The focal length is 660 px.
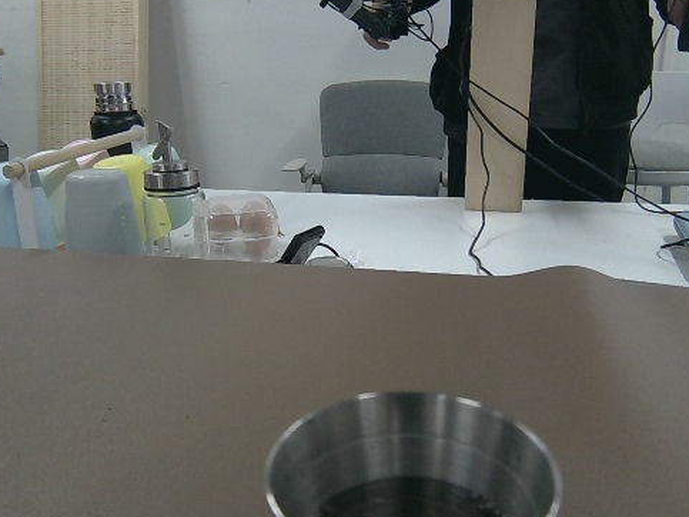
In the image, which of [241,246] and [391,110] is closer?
[241,246]

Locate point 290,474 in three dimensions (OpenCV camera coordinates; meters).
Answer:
(-0.015, 0.058, 0.177)

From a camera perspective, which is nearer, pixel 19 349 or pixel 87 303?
pixel 19 349

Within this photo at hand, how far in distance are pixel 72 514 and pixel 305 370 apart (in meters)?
0.15

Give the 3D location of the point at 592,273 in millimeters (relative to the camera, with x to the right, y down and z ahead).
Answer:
(185, 11, 496)

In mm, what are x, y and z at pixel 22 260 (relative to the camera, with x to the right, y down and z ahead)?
(-278, 2, 571)

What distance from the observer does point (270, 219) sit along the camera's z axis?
884 mm

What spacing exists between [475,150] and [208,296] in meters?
0.70

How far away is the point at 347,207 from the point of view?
113.9 centimetres

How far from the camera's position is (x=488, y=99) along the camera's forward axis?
1.05m

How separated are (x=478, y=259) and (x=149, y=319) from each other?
0.53 meters

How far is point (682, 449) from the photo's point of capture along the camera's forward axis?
30.2cm

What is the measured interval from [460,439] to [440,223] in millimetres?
864

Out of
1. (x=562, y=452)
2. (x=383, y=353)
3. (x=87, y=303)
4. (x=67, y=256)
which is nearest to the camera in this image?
(x=562, y=452)

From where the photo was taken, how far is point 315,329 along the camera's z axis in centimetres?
43.0

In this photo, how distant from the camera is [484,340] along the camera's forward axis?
0.41 meters

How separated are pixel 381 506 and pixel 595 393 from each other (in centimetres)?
20.4

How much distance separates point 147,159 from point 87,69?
72.95 inches

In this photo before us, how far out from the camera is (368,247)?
93.3cm

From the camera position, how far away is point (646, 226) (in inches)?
39.40

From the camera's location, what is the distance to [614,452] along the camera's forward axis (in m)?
0.30

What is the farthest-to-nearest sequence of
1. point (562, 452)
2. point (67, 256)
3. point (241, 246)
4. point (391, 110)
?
point (391, 110) → point (241, 246) → point (67, 256) → point (562, 452)

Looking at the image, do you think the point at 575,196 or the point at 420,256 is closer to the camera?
the point at 420,256
